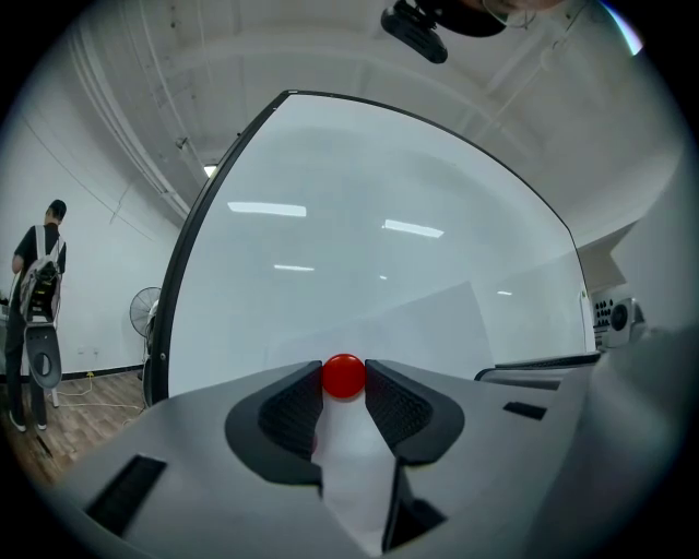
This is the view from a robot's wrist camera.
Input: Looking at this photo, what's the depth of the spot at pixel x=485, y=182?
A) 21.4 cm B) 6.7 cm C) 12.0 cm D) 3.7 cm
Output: A
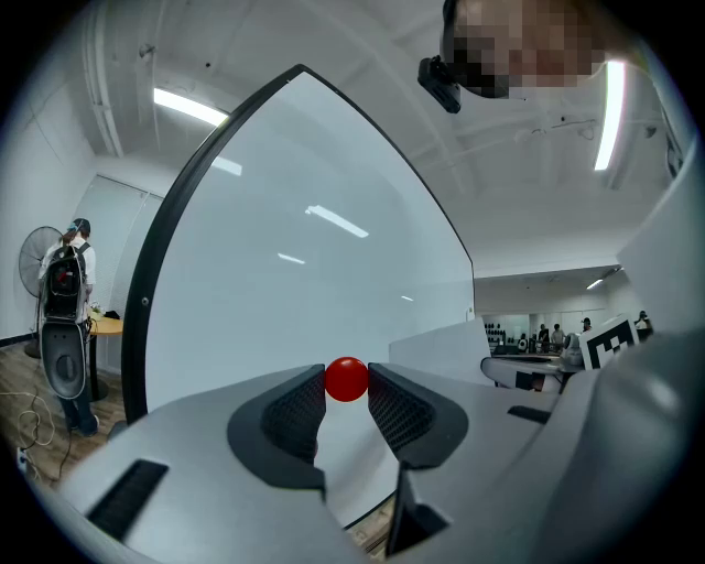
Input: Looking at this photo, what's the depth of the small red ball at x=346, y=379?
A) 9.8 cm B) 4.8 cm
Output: A
